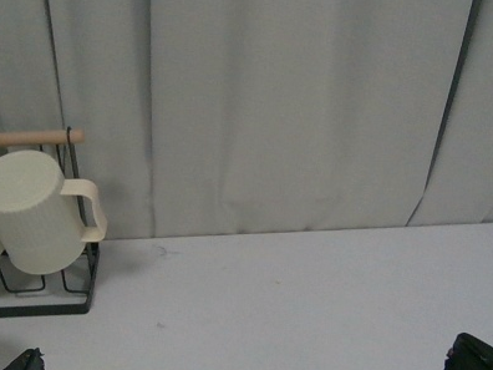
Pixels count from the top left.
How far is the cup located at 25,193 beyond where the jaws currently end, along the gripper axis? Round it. Something like 31 cm.
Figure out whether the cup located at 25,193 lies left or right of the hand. Left, as far as I can tell.
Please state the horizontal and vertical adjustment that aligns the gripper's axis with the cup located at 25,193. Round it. You'd move 15 cm to the left and 11 cm down.
